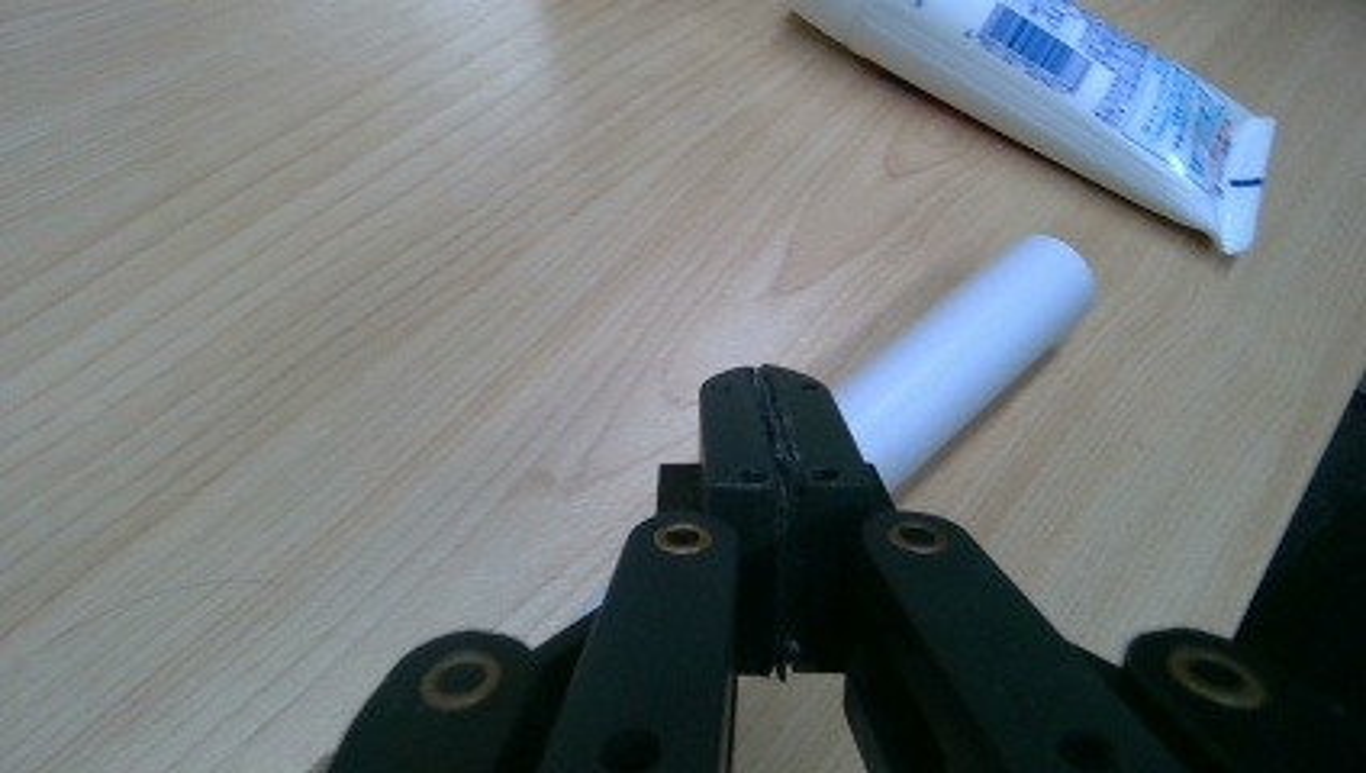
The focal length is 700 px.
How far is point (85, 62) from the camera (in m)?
0.199
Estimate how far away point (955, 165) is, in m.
0.210
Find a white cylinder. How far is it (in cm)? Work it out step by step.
Location: (926, 384)
Endpoints: (932, 312), (1001, 389)
Size in pixels = √((1001 − 932)² + (389 − 312)²) = 103 px
True size ≈ 2.4 cm
Distance = focal length × true size ÷ size in pixels = 700 × 2.4 ÷ 103 = 16.3 cm
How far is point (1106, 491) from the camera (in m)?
0.167
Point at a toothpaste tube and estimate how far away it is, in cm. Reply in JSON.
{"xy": [1022, 59], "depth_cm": 19.6}
